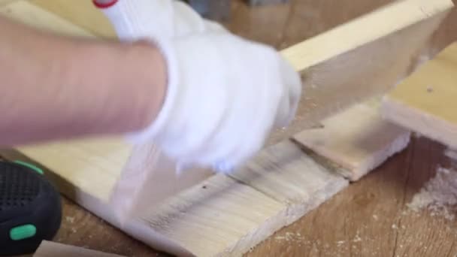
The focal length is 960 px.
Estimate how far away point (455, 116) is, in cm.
82.7
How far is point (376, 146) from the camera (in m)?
0.939
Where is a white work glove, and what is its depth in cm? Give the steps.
Location: (221, 99)
Endpoints: (137, 141), (282, 60)
Apparent span = √((282 - 137)² + (141 - 60)²) = 166 px
Physical span ≈ 11.1 cm
Distance from the camera = focal length × physical span / apparent span = 960 × 11.1 / 166 = 64.2 cm
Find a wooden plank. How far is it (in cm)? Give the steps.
Location: (355, 140)
Endpoints: (295, 140), (408, 137)
Apparent span = √((408 - 295)² + (140 - 137)²) = 113 px
Physical span ≈ 11.2 cm
Distance from the camera = focal length × physical span / apparent span = 960 × 11.2 / 113 = 95.2 cm
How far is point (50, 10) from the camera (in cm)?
108.3
